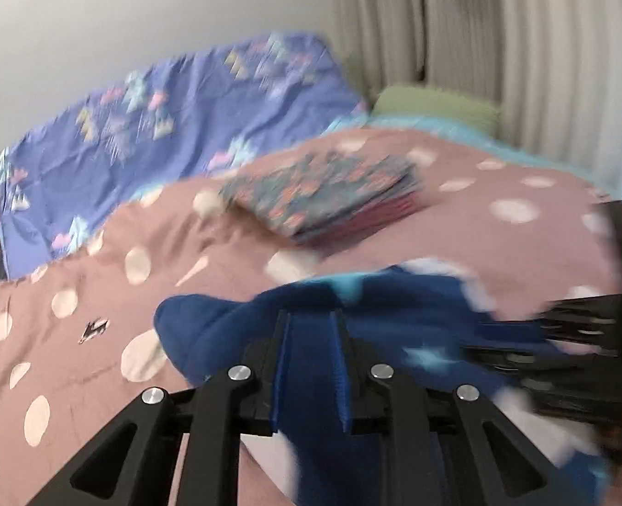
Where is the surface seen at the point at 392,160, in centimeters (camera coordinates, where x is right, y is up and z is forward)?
(12.4, 14.0, 40.2)

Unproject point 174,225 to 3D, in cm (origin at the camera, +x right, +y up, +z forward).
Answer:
(-27.7, 5.5, 52.8)

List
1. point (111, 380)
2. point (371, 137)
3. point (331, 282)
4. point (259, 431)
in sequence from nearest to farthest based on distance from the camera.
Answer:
1. point (259, 431)
2. point (331, 282)
3. point (111, 380)
4. point (371, 137)

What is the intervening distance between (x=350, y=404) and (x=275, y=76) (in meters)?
1.170

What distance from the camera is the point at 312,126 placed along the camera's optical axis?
99.0cm

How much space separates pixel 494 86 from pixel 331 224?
1.064m

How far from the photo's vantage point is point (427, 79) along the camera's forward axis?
3.419 ft

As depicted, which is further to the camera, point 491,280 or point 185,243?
point 185,243

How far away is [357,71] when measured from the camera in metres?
1.190

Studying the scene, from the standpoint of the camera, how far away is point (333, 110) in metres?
1.026

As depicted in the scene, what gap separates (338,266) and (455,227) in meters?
0.167

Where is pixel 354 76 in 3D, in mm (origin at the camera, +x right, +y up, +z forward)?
(213, 861, 1179)

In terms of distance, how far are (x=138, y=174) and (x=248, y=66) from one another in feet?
1.924

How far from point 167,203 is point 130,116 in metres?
0.498

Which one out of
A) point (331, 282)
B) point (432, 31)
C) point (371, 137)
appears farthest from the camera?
point (432, 31)

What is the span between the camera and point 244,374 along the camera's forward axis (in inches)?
2.93

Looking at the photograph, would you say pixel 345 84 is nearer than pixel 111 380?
No

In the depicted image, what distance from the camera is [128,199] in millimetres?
757

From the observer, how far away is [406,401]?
0.063m

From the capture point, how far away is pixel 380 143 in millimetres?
711

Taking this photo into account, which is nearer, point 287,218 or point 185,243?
point 287,218

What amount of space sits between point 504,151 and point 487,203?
1.608 ft

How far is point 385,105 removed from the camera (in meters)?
1.099
